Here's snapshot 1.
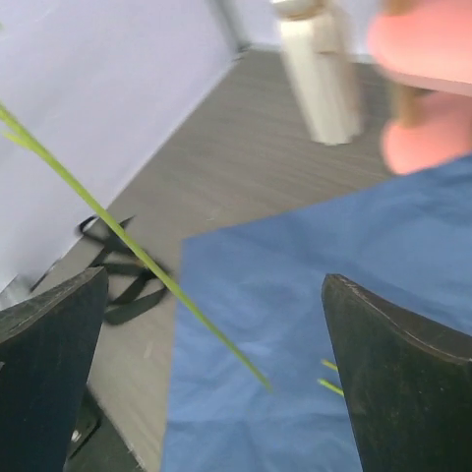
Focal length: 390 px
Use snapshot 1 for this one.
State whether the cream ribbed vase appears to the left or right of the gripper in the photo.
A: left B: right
B
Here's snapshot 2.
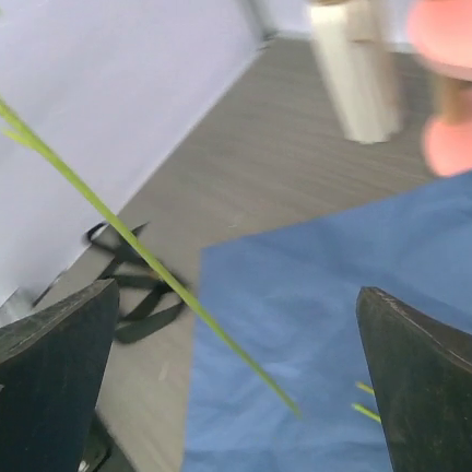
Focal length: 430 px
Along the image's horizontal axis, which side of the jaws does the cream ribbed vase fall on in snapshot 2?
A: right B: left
A
